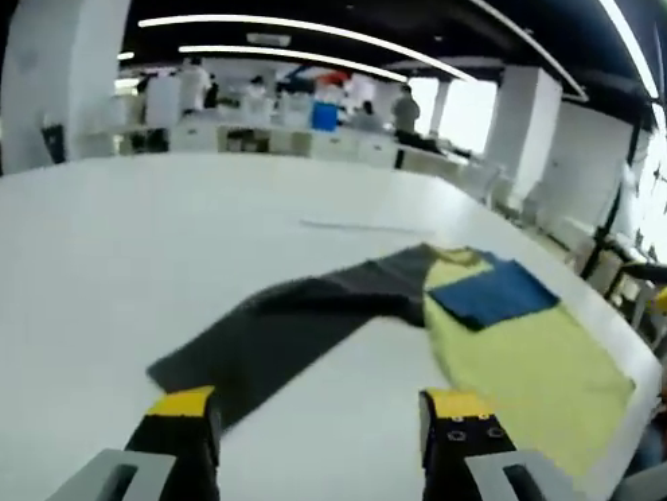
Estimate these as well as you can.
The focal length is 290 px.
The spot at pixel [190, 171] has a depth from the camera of 68.8 centimeters.
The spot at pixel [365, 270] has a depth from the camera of 38.9 centimeters.
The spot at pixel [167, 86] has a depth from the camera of 167.9 centimeters.
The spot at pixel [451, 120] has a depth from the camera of 541.0 centimeters.
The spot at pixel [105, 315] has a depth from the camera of 22.2 centimeters.
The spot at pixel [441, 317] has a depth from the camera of 32.2 centimeters.
